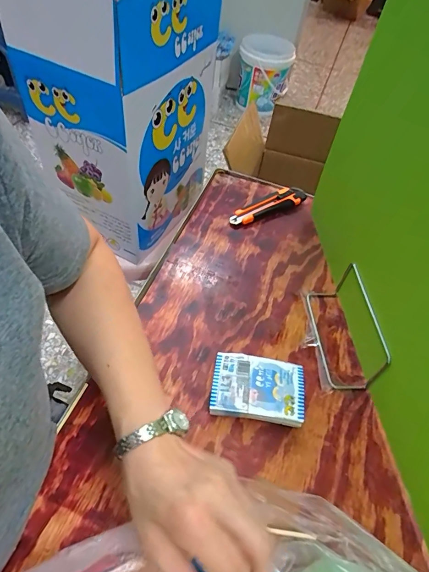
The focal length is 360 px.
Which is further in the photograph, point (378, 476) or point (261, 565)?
point (378, 476)

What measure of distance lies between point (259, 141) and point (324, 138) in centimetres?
16.4

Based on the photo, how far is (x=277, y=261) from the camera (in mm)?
585

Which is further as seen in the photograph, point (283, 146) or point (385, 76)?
point (283, 146)

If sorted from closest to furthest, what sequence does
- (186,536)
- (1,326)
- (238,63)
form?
(1,326) → (186,536) → (238,63)

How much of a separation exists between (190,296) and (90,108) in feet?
1.097

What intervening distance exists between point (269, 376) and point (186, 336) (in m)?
0.123

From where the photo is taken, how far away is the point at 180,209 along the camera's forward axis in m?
0.893

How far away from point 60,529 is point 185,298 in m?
0.300

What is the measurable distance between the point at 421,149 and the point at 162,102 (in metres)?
0.420

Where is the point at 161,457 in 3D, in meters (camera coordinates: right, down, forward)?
(-0.039, 0.126, 0.268)

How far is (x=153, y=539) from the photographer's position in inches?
9.86

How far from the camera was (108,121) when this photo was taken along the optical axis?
57.1 cm

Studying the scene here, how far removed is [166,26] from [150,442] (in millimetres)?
566

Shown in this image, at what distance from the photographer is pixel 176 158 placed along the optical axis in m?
0.744

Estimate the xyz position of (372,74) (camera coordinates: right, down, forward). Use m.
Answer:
(0.207, -0.276, 0.477)

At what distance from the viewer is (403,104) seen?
469mm

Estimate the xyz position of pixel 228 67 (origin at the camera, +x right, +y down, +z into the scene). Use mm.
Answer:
(79, -1283, 2135)

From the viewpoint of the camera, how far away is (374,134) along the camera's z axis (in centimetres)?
61.4

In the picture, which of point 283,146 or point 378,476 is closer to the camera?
point 378,476

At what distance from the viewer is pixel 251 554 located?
0.236 meters

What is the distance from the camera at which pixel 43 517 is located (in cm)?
34.7

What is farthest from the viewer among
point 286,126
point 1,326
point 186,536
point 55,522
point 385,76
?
point 286,126
